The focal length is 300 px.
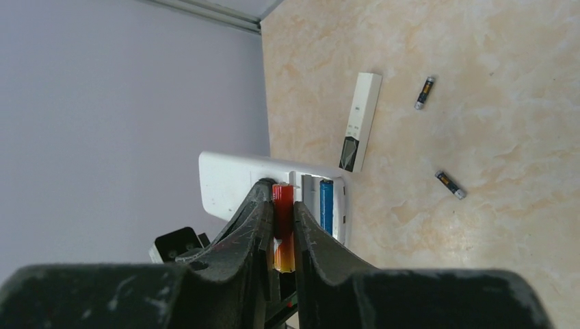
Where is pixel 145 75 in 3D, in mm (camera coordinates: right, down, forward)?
(-296, -187, 601)

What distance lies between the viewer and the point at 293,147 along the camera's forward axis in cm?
61.8

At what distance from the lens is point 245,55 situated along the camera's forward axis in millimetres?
752

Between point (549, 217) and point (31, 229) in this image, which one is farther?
point (31, 229)

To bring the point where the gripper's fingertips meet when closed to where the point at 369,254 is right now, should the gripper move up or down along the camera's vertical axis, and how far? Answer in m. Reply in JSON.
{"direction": "down", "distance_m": 0.118}

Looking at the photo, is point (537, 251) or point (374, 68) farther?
point (374, 68)

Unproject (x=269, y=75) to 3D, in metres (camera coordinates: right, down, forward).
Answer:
(-0.049, -0.213, 0.690)

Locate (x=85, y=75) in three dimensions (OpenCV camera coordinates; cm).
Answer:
(-37.6, -16.7, 53.8)

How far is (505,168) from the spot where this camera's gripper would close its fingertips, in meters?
0.293

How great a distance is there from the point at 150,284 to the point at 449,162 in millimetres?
397

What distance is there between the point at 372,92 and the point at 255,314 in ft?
1.355

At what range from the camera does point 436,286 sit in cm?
3.2

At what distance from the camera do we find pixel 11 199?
18.04 inches

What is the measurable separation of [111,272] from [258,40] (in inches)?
32.45

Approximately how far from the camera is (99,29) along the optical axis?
0.561m

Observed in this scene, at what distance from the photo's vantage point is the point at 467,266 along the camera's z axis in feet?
1.151

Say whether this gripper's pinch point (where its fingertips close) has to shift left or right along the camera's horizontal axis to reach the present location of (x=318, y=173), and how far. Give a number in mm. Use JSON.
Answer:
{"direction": "right", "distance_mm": 20}

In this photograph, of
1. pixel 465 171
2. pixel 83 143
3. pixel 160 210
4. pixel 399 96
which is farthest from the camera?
pixel 160 210

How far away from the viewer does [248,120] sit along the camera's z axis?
733 millimetres

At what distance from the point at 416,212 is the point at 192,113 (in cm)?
49.3

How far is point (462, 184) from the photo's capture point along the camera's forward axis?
355 millimetres

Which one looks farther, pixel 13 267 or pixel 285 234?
pixel 13 267

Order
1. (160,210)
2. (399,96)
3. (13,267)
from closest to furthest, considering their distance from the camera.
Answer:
(399,96)
(13,267)
(160,210)

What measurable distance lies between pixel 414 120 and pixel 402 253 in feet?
0.614

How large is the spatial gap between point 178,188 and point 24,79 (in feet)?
1.017

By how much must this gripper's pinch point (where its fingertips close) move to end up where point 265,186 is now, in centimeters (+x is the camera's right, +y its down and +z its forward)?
(-1.1, -0.9, 3.0)

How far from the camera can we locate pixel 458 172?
0.358 m
